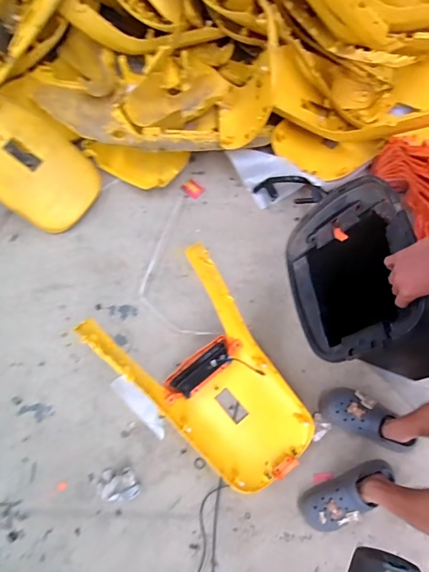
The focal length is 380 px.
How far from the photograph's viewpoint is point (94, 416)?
42.95 inches

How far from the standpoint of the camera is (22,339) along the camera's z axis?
117.9 cm

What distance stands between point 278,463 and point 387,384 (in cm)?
38.6

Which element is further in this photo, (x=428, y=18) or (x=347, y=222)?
(x=428, y=18)

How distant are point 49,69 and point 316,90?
0.921m

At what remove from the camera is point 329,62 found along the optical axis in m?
1.350

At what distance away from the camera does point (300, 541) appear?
94.8 cm

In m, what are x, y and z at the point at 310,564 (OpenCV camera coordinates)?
(0.250, 0.728, 0.931)

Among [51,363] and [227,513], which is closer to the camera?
[227,513]

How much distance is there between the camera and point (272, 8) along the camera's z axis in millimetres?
1196

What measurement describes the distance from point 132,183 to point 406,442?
1137 mm

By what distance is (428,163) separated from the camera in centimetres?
102.0

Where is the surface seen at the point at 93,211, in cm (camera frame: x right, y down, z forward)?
(-39.9, -23.8, 130.9)

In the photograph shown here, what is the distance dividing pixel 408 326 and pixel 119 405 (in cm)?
83.0

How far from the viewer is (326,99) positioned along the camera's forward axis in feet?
4.489

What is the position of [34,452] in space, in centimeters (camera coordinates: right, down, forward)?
(-51.7, 47.7, 106.7)

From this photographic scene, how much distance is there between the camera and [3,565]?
37.65 inches

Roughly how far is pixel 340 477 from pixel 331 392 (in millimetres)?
225

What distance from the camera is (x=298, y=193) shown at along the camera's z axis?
1.253 m

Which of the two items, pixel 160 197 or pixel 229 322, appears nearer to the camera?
pixel 229 322

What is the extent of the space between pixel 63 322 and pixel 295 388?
0.732 meters

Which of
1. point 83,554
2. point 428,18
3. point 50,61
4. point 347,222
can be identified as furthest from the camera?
point 50,61

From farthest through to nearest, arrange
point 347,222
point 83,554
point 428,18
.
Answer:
point 428,18 > point 83,554 > point 347,222
